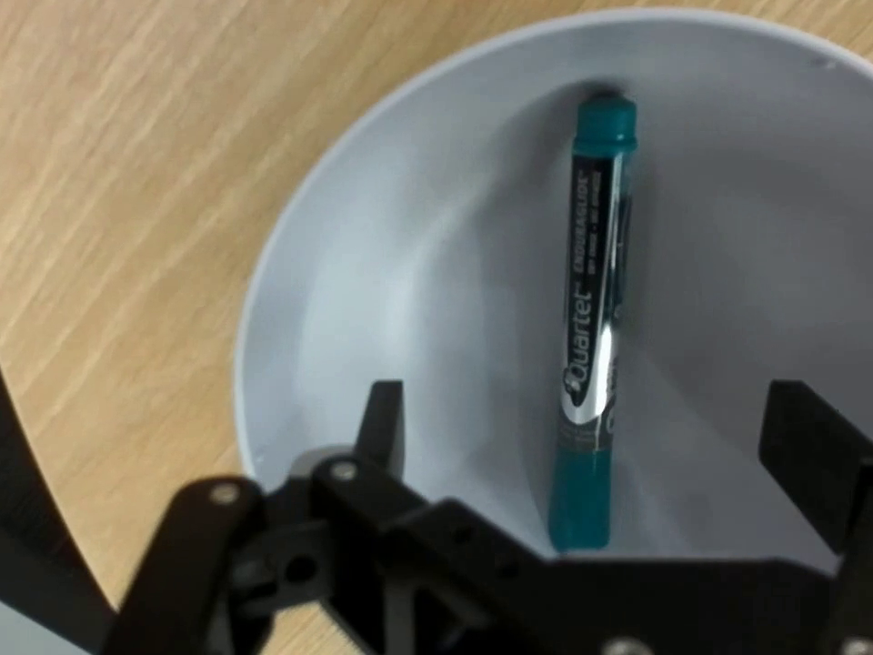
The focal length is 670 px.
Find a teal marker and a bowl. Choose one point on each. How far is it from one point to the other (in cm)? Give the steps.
Teal marker: at (602, 146), depth ~ 16.2 cm
Bowl: at (828, 267), depth ~ 17.8 cm
Difference across the image ~ 6.9 cm
Depth difference = 17.8 - 16.2 = 1.6 cm
Straight-line distance = sqrt(difference across the image**2 + depth difference**2) = sqrt(6.9**2 + 1.6**2) = 7.1 cm
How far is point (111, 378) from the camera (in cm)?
20.7
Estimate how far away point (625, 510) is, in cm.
21.4
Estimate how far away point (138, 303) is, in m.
0.20
